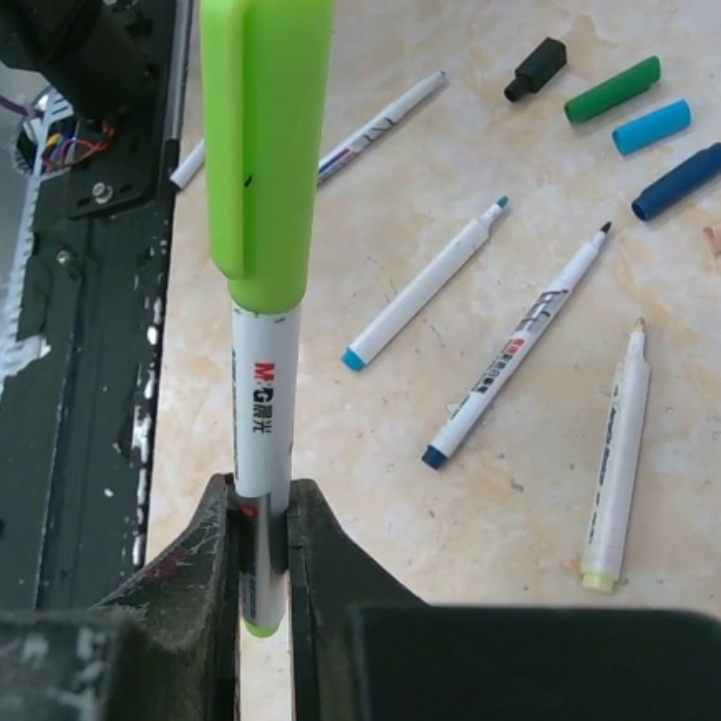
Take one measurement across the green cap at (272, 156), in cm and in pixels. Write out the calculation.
True size: about 1.2 cm
Edges: (208, 156), (317, 156)
Size in pixels = 317 - 208 = 109 px
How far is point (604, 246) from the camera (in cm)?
29.0
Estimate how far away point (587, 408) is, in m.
0.271
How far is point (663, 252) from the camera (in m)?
0.278
